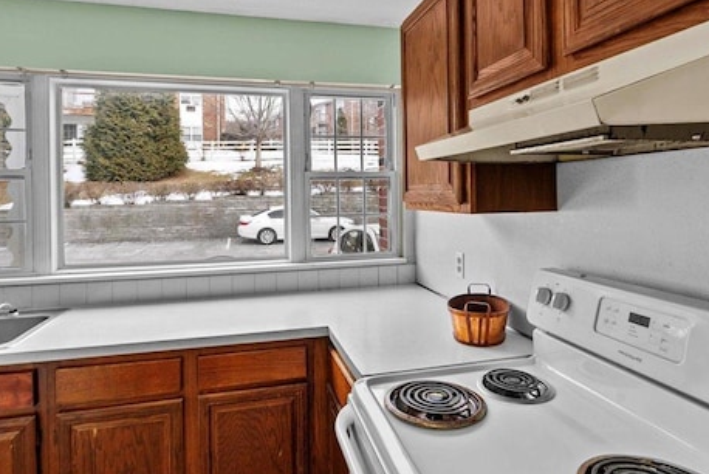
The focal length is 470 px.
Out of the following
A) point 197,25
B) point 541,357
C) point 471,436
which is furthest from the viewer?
point 197,25

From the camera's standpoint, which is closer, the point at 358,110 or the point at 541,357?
the point at 541,357

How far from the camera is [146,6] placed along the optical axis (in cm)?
218

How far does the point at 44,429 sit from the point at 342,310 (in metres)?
1.17

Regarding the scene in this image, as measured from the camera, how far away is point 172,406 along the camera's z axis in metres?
1.76

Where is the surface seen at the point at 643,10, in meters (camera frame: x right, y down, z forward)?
(0.51, -0.40, 0.80)

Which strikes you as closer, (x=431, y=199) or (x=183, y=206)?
(x=431, y=199)

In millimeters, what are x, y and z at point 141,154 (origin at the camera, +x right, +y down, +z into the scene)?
(-1098, -432, 2380)

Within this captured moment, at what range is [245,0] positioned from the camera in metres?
2.13

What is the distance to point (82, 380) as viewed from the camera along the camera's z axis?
1.68m

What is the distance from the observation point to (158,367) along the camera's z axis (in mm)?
1737

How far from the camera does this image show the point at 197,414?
1.78 meters

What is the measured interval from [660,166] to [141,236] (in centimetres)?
226

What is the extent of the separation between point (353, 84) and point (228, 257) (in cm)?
116

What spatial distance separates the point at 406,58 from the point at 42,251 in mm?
1919

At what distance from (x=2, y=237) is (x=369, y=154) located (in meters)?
1.88

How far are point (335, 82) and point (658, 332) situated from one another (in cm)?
192

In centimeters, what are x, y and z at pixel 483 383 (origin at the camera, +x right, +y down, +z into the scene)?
(35, 39, 130)

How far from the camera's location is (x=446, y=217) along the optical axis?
2300mm

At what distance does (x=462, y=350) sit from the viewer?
5.20 feet

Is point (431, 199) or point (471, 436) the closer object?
point (471, 436)

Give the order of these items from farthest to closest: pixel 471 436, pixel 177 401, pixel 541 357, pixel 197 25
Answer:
pixel 197 25, pixel 177 401, pixel 541 357, pixel 471 436

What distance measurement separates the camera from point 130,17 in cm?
219
